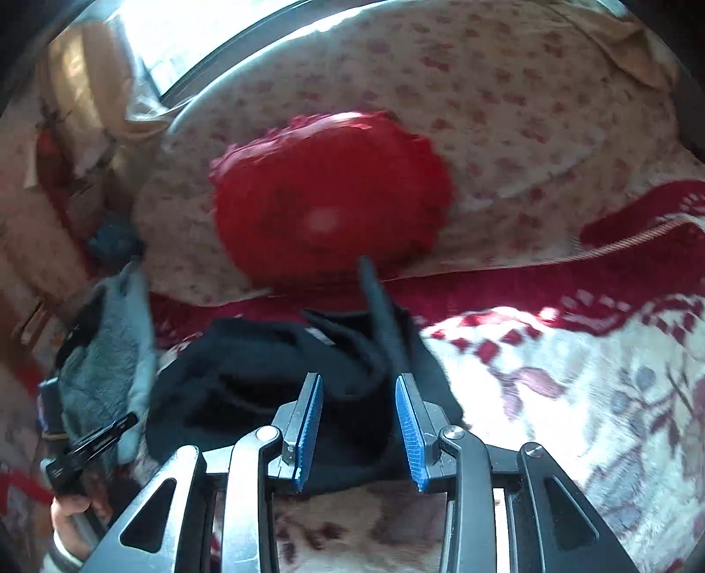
Given 0.11 m, is pixel <189, 459> nearer the camera than that? -> yes
Find the distance between pixel <493, 403> and the camera. No need to be exact. -> 0.21 m
Which of pixel <525, 325> or pixel <161, 304> is the shorter distance from the camera? -> pixel <525, 325>
is pixel <514, 373> further away than 0.4 m from cam -> no
depth from camera for pixel <534, 269>
No need to be exact. -> 0.30 m
